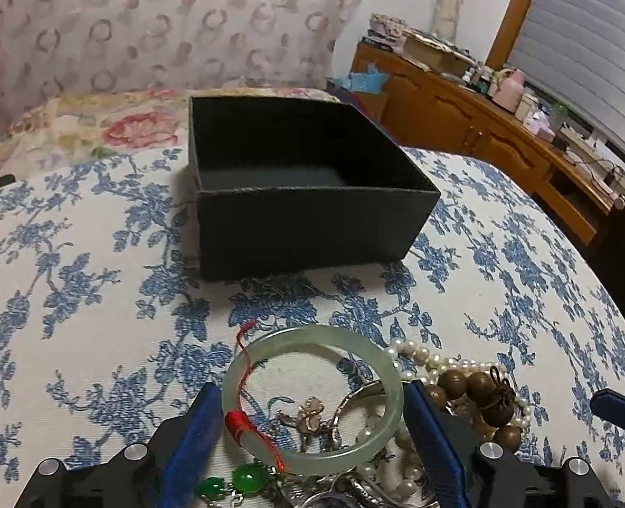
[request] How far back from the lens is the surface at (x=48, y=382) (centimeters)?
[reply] 10.3
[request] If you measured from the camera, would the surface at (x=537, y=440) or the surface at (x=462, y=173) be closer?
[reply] surface at (x=537, y=440)
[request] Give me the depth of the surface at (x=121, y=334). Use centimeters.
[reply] 13.1
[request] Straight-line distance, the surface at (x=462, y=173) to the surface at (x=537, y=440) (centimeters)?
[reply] 30.6
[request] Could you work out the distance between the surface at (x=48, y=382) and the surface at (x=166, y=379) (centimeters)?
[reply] 6.1
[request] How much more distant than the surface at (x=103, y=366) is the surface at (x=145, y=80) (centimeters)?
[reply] 143.0
